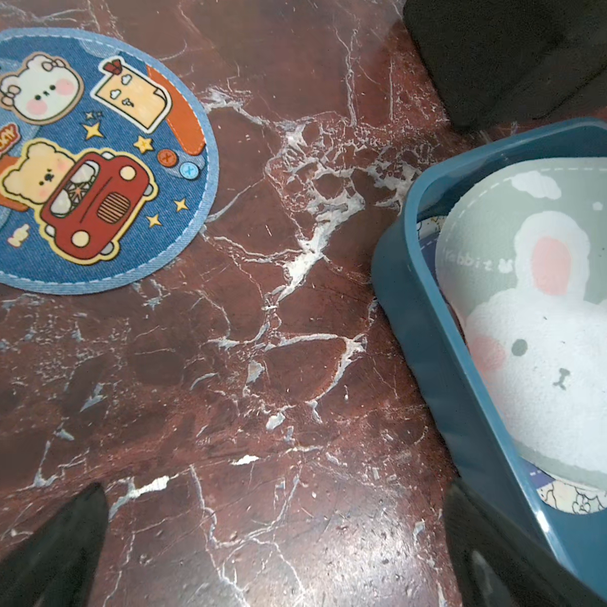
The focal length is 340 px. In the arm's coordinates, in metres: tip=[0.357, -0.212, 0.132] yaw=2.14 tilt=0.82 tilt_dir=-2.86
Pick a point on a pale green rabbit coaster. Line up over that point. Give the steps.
Pale green rabbit coaster: at (587, 254)
Going straight down, the gripper lands at: (218, 455)
Gap right in the picture ≈ 0.193 m
Gap up in the picture ≈ 0.102 m
Picture right, in the arm's axes = (cos(yaw), sin(yaw)) = (cos(2.14), sin(2.14)) = (-0.539, 0.842)
Picture up, in the arm's axes = (-sin(yaw), cos(yaw)) = (-0.842, -0.539)
Move = gap right * picture right + gap up * picture up = 0.193 * (-0.539, 0.842) + 0.102 * (-0.842, -0.539) = (-0.190, 0.108) m
Target = tip + move = (0.357, -0.212) + (-0.190, 0.108) = (0.167, -0.104) m
Length of the move = sqrt((-0.190)^2 + 0.108^2) = 0.219 m
Lined up before moving (within 0.02 m)? 0.219 >= 0.02, so no
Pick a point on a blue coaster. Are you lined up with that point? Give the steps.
Blue coaster: at (58, 161)
Going straight down, the gripper lands at: (218, 455)
Gap right in the picture ≈ -0.110 m
Gap up in the picture ≈ 0.165 m
Picture right, in the arm's axes = (cos(yaw), sin(yaw)) = (cos(2.14), sin(2.14)) = (-0.539, 0.842)
Picture up, in the arm's axes = (-sin(yaw), cos(yaw)) = (-0.842, -0.539)
Move = gap right * picture right + gap up * picture up = -0.110 * (-0.539, 0.842) + 0.165 * (-0.842, -0.539) = (-0.080, -0.182) m
Target = tip + move = (0.357, -0.212) + (-0.080, -0.182) = (0.277, -0.394) m
Length of the move = sqrt((-0.080)^2 + (-0.182)^2) = 0.199 m
Lined up (within 0.02 m)? 0.199 >= 0.02, so no
